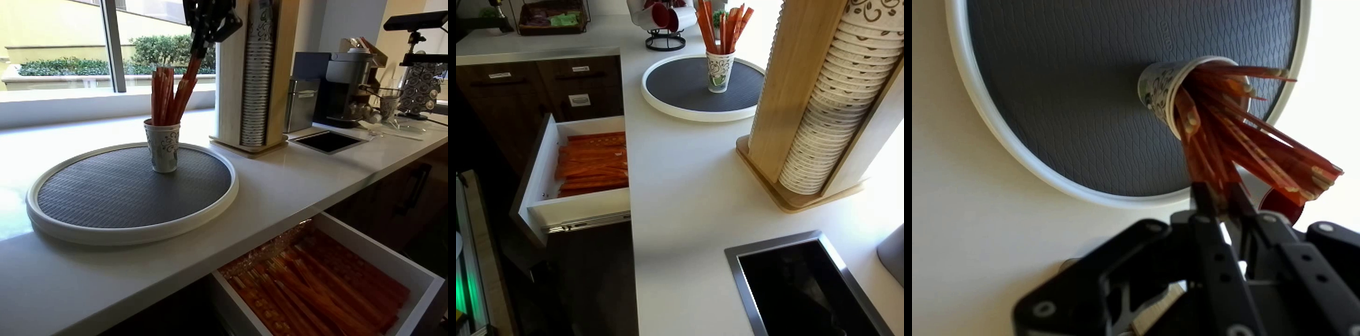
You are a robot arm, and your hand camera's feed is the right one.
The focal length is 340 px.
<question>Is point [1229, 228] nearer the camera than point [963, 59], or is it the reverse?</question>
<answer>Point [1229, 228].</answer>
<question>depth from camera for point [1034, 160]
Roughly is fine. Write numbers in words.</question>
<answer>Sixteen inches.</answer>
<question>Compute the depth of point [1190, 47] in camera coordinates. Roughly is fine. Write numbers in words.</question>
<answer>Seventeen inches.</answer>
<question>how far apart point [1162, 51] and point [983, 252]
Roughly is fine. Write numbers in words.</question>
<answer>Thirteen inches.</answer>
<question>How far is point [983, 252] from me, looking through this camera? Roughly is fine. Write numbers in words.</question>
<answer>Seventeen inches.</answer>
<question>How much distance separates the camera from point [955, 243]? Roughly is fine. Write numbers in words.</question>
<answer>Seventeen inches.</answer>
<question>How far is point [1162, 51] from where the picture was taken? Roughly is fine. Write numbers in words.</question>
<answer>Seventeen inches.</answer>
